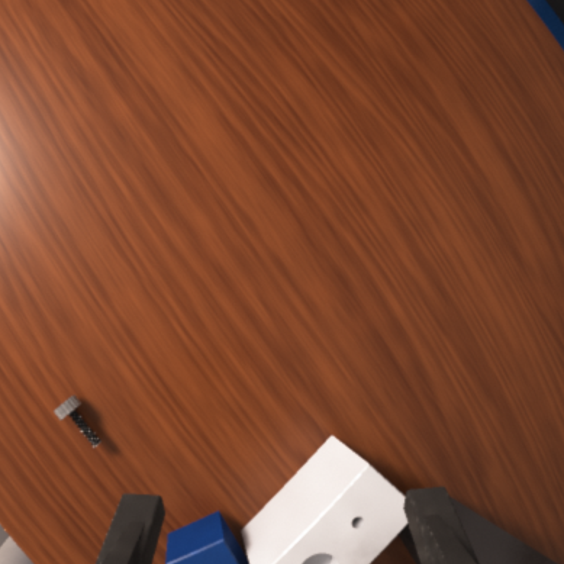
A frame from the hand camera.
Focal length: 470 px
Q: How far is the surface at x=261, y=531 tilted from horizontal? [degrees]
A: about 90 deg
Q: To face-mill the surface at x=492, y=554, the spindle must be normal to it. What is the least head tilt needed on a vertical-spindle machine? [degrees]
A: about 90 deg
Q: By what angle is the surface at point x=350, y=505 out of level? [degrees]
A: about 0 deg
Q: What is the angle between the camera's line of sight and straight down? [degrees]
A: about 12 deg
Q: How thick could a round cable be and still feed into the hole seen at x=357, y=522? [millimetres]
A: about 6 millimeters
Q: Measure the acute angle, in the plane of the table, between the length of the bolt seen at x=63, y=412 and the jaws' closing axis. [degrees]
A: about 53 deg
